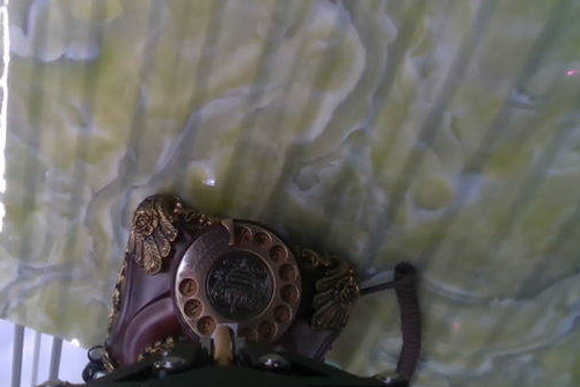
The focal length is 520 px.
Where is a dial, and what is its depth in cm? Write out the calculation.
Location: (239, 284)
Endpoints: (177, 277), (300, 282)
Size in pixels = √((300 - 177)² + (282 - 277)²) = 123 px
Actual size ≈ 8.1 cm
Depth = focal length · actual size / size in pixels = 520 · 8.1 / 123 = 34.2 cm
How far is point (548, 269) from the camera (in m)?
0.389
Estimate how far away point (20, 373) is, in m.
0.548
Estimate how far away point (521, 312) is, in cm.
41.0
